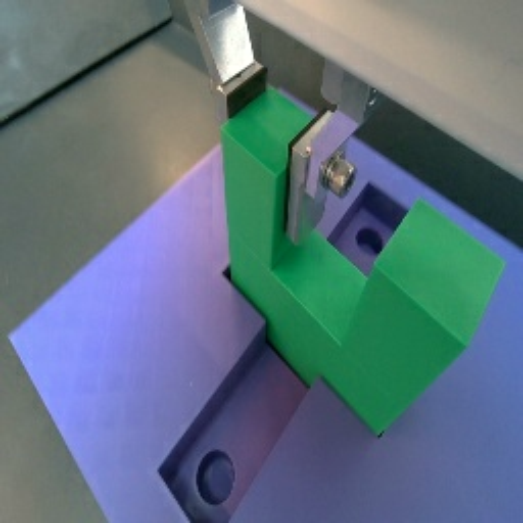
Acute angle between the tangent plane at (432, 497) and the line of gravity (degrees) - 90°
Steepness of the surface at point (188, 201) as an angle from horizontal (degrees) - 1°
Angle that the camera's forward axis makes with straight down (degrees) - 35°
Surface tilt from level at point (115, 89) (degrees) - 0°
